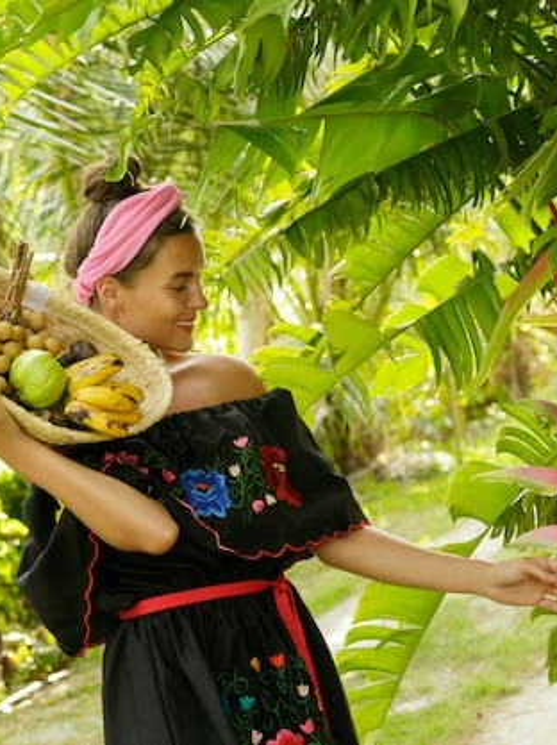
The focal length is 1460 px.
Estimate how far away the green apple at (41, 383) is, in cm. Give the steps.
Edge pixels: (37, 349), (37, 409)
True size ≈ 8.0 cm
Size in pixels = 409 − 349 = 60 px
Depth = focal length × true size / size in pixels = 1460 × 8.0 / 60 = 194.7 cm
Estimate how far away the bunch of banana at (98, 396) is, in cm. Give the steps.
Edge pixels: (106, 353), (106, 436)
True size ≈ 11.1 cm
Size in pixels = 436 − 353 = 83 px
Depth = focal length × true size / size in pixels = 1460 × 11.1 / 83 = 195.3 cm
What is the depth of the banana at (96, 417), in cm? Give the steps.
Edge pixels: (63, 409), (127, 430)
True size ≈ 9.0 cm
Size in pixels = √((127 − 63)² + (430 − 409)²) = 67 px
Depth = focal length × true size / size in pixels = 1460 × 9.0 / 67 = 196.1 cm
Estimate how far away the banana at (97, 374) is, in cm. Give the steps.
Edge pixels: (67, 382), (123, 362)
True size ≈ 8.0 cm
Size in pixels = √((123 − 67)² + (382 − 362)²) = 59 px
Depth = focal length × true size / size in pixels = 1460 × 8.0 / 59 = 198.0 cm
